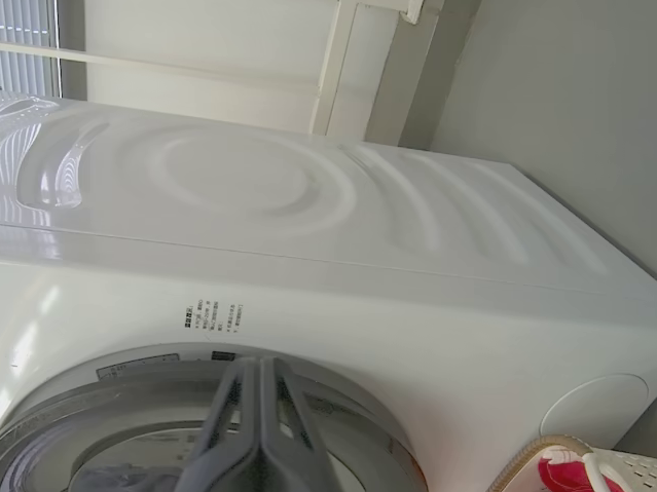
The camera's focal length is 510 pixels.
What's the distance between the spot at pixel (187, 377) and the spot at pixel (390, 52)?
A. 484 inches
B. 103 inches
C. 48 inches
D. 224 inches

C

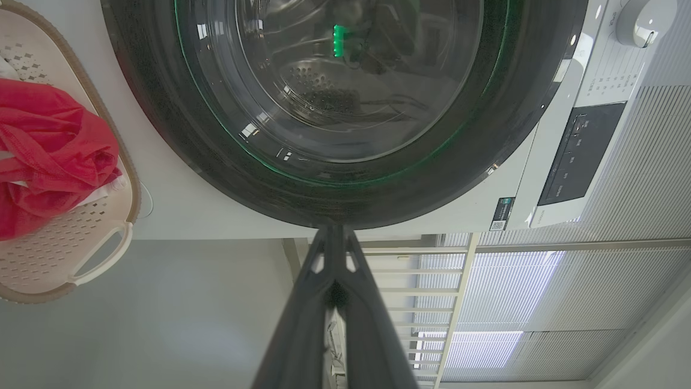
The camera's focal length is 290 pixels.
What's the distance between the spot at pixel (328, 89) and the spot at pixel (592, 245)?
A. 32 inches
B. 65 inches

B

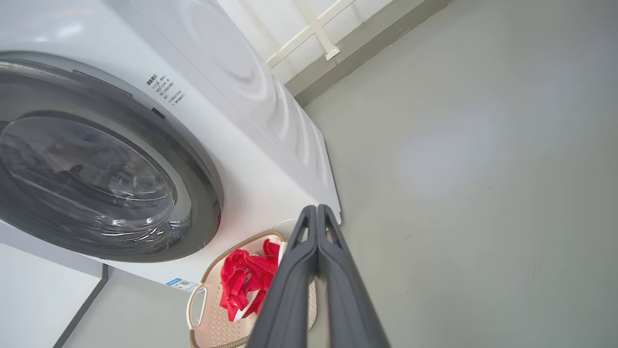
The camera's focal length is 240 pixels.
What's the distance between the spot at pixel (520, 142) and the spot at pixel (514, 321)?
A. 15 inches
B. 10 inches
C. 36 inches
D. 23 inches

A

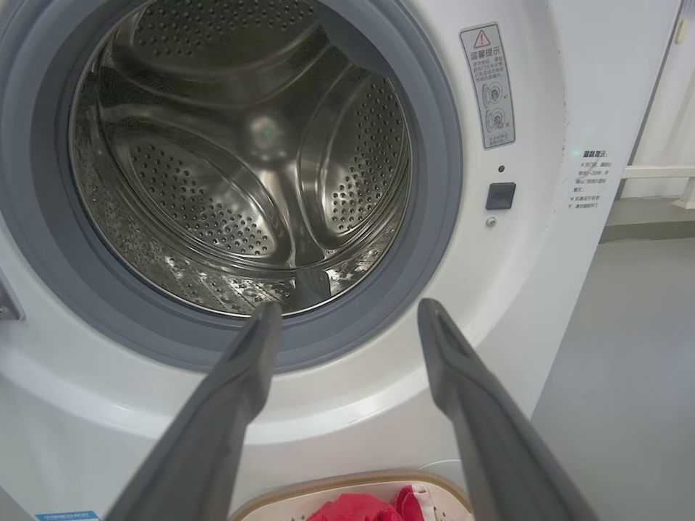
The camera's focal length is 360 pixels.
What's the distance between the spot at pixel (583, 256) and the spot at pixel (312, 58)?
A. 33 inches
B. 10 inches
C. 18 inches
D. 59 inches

C

